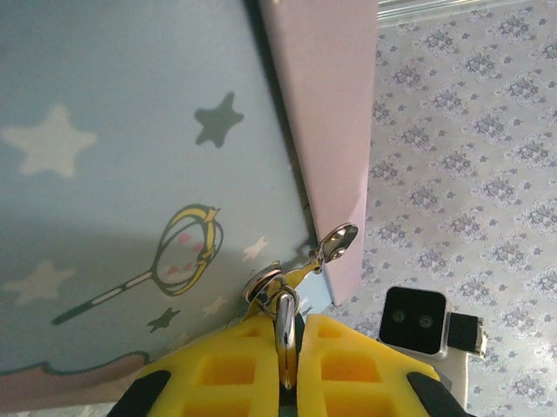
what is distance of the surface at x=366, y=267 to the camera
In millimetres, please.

638mm

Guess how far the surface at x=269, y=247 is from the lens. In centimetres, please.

7.3cm

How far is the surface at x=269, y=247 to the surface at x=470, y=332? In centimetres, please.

20.3cm

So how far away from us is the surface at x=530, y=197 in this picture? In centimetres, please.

60.2cm

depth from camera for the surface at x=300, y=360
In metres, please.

0.068m

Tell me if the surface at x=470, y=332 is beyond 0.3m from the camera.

nope

